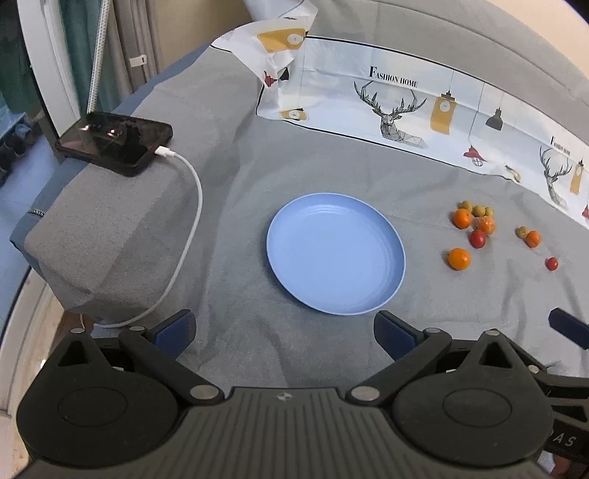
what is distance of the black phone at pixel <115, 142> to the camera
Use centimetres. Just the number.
23.8

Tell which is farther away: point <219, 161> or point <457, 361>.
point <219, 161>

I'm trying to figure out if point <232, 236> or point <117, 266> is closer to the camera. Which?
point <117, 266>

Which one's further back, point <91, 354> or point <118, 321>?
point <118, 321>

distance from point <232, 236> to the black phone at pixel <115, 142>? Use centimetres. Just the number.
20.8

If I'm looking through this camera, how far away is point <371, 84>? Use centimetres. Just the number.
56.8

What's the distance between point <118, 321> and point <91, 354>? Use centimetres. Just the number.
18.9

